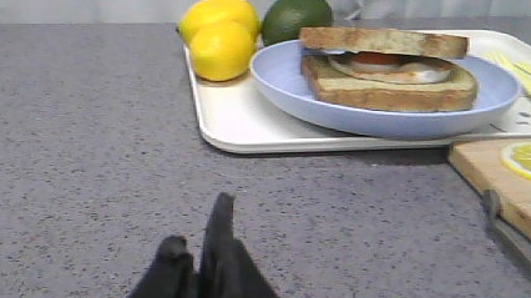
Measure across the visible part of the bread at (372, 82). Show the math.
Physical size ~ 14.1 cm
Edge pixels: (308, 81), (477, 86)
Size in pixels = sqrt((477 - 308)**2 + (86 - 81)**2) = 169 px
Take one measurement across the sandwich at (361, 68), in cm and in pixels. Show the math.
Physical size ~ 15.0 cm
Edge pixels: (302, 66), (471, 73)
Size in pixels = sqrt((471 - 302)**2 + (73 - 66)**2) = 169 px
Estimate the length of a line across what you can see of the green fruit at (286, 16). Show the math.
Physical size ~ 7.2 cm
Edge pixels: (262, 26), (326, 2)
Size in pixels = sqrt((326 - 262)**2 + (26 - 2)**2) = 68 px
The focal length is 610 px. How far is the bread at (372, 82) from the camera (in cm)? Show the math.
Distance from the camera = focal length * physical size / size in pixels = 610 * 14.1 / 169 = 50.9 cm
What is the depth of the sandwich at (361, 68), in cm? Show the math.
Distance from the camera = focal length * physical size / size in pixels = 610 * 15.0 / 169 = 54.1 cm
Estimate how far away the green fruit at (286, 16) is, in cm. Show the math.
Distance from the camera = focal length * physical size / size in pixels = 610 * 7.2 / 68 = 64.6 cm
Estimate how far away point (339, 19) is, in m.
0.81
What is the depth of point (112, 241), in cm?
37.3
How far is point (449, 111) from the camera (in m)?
0.51
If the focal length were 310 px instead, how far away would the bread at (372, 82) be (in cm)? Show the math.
Distance from the camera = focal length * physical size / size in pixels = 310 * 14.1 / 169 = 25.9 cm
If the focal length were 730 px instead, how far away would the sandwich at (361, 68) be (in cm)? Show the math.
Distance from the camera = focal length * physical size / size in pixels = 730 * 15.0 / 169 = 64.8 cm
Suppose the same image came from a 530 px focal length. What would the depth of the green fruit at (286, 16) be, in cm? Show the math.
Distance from the camera = focal length * physical size / size in pixels = 530 * 7.2 / 68 = 56.1 cm
